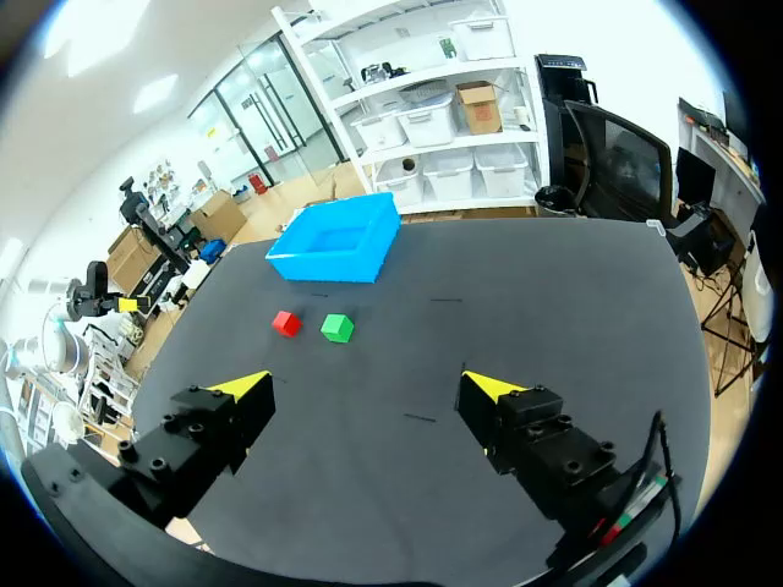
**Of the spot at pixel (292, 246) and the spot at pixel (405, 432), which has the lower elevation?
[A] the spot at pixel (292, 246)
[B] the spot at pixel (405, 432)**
[B]

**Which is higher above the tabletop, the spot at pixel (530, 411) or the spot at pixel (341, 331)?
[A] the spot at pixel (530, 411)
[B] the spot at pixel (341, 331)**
[A]

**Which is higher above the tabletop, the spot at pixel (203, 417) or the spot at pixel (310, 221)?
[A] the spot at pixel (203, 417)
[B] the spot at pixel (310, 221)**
[A]

